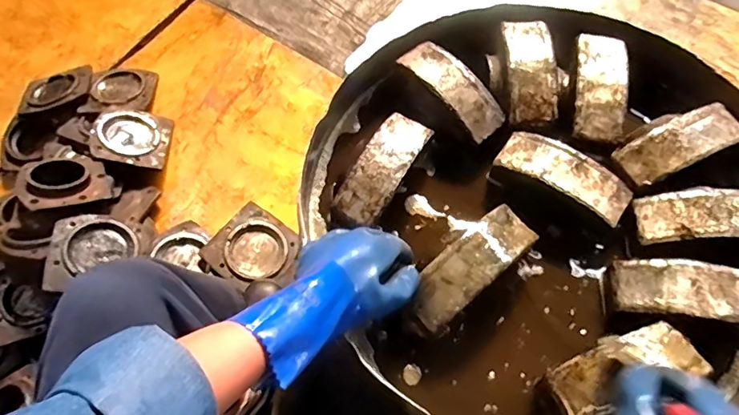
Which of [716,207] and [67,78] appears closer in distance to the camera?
[716,207]

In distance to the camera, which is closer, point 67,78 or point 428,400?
point 428,400

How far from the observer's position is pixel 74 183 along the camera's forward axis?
101.7 centimetres

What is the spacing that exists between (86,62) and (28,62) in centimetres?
32.0

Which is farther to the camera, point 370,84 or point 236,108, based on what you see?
point 236,108

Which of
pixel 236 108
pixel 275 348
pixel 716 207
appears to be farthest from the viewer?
pixel 236 108

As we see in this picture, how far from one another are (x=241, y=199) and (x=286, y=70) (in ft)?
1.207

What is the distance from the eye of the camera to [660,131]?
0.615 metres

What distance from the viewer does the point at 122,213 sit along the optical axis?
109.7cm

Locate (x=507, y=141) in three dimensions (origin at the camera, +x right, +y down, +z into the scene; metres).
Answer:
(0.180, -0.086, 0.645)

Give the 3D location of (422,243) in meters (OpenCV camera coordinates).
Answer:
(0.067, 0.045, 0.629)

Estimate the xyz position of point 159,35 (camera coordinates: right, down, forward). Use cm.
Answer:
(-60.5, -49.5, 142.9)

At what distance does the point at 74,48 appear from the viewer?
1508 mm

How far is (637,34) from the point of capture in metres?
0.688

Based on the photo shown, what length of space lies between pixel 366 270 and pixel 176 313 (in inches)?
7.30

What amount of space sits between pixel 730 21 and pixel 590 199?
993 millimetres

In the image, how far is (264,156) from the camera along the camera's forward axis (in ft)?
3.742

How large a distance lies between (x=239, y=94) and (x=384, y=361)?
2.931ft

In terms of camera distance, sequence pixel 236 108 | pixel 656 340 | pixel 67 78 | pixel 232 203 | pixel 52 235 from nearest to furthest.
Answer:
pixel 656 340
pixel 52 235
pixel 232 203
pixel 236 108
pixel 67 78

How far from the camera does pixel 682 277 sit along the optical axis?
0.537m

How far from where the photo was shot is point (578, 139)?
0.644 m

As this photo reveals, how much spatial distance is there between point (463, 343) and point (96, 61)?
1.370m

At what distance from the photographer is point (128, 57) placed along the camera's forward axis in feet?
4.588
